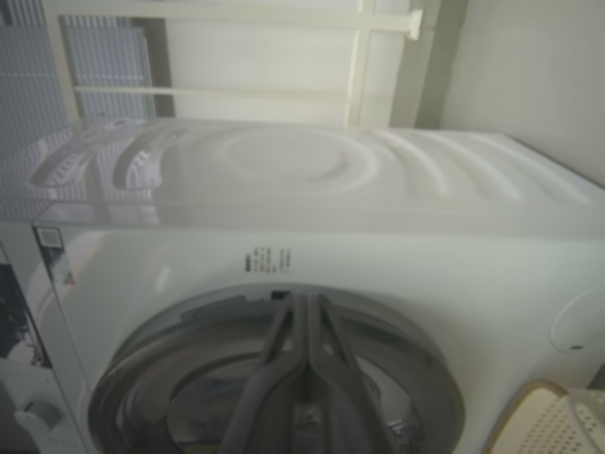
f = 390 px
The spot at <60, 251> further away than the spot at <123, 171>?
no

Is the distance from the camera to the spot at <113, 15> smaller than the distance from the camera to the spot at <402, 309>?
no

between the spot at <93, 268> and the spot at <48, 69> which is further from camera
the spot at <48, 69>

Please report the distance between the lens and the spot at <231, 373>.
431 mm

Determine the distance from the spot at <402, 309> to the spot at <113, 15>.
978 mm

